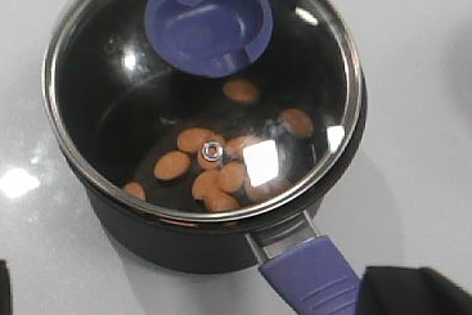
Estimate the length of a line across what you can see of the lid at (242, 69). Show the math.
Actual span ≈ 16.8 cm
Edge pixels: (57, 132), (347, 35)
Span in pixels = √((347 − 57)² + (132 − 35)²) = 306 px
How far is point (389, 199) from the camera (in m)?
0.404
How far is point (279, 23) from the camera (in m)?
0.363
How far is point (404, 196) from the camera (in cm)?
40.5
